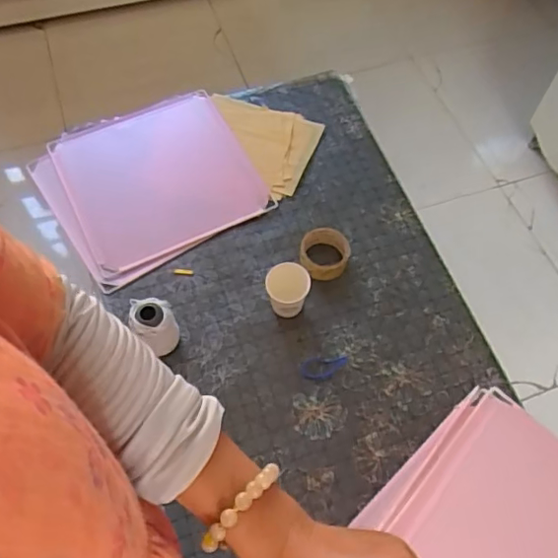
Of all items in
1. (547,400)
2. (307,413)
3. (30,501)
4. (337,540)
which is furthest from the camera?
(547,400)

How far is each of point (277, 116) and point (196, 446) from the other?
3.158 ft

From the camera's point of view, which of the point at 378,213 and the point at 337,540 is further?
the point at 378,213

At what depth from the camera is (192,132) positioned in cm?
114.6

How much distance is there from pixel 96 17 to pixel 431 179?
4.745 feet

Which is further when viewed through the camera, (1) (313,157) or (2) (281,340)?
(1) (313,157)

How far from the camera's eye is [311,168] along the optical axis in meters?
1.130

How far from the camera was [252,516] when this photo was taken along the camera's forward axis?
323 millimetres

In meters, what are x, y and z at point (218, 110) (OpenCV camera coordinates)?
(-0.129, -0.357, 1.165)

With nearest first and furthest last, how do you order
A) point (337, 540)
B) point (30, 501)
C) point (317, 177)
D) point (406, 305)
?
point (30, 501) → point (337, 540) → point (406, 305) → point (317, 177)

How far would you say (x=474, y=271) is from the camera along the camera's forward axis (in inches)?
62.24

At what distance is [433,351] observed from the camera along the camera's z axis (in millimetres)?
947

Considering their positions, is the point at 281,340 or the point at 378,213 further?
the point at 378,213

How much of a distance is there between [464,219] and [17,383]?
1.592 meters

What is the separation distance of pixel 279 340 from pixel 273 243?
20.0 centimetres

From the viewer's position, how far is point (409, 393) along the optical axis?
912mm

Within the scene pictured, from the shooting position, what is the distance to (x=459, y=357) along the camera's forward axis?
0.941 m

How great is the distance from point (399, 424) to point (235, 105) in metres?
0.744

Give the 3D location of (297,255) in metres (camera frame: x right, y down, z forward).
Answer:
(0.034, -0.043, 1.025)

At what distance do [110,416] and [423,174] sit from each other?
1.538 m

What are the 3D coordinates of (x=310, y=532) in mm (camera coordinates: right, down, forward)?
(19, 157, 339)

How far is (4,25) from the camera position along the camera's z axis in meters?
2.038

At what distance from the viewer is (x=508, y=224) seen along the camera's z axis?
163.5 centimetres
